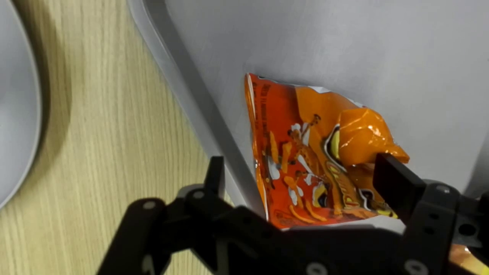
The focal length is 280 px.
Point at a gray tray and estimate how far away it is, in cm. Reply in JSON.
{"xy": [396, 52], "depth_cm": 19.8}
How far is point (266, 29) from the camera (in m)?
0.19
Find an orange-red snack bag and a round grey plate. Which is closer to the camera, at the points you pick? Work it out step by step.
Orange-red snack bag: pixel (321, 136), depth ≈ 15.2 cm
Round grey plate: pixel (19, 78), depth ≈ 19.6 cm
Comparison: 15.2 < 19.6
Closer: orange-red snack bag
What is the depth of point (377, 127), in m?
0.15
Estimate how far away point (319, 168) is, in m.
0.16
